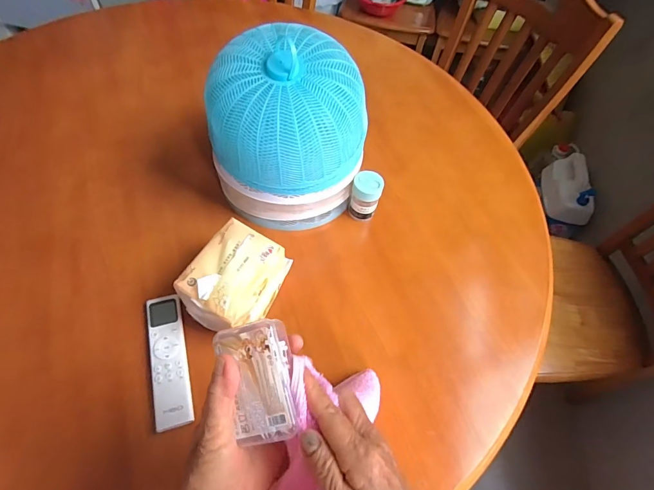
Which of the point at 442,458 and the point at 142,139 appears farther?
the point at 142,139

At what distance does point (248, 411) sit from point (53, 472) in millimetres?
344

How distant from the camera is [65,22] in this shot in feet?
2.950

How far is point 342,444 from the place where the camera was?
0.248m

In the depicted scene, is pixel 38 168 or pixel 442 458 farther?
pixel 38 168

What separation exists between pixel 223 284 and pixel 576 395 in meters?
1.240

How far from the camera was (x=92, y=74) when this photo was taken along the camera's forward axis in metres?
0.786

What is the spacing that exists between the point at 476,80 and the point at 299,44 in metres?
0.810

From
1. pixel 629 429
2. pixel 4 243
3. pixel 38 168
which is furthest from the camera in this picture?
pixel 629 429

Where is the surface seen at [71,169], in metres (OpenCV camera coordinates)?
(-0.450, -0.133, 0.667)

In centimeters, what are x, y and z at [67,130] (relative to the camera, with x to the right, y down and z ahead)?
(-48.7, -21.5, 71.0)

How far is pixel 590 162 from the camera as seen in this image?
1.372m

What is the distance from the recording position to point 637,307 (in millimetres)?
982

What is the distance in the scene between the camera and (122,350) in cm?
51.1

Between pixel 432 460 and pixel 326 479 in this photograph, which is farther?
pixel 432 460

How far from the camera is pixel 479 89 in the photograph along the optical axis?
1.118m

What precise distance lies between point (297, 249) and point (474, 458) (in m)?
0.375

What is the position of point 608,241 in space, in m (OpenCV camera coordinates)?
(0.783, -0.009, 1.046)

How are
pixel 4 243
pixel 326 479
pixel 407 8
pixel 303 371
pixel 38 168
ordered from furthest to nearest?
pixel 407 8 → pixel 38 168 → pixel 4 243 → pixel 303 371 → pixel 326 479

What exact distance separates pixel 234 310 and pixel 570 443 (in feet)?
4.089

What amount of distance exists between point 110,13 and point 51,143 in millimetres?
429

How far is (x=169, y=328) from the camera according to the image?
1.702ft

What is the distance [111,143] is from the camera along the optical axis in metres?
0.699
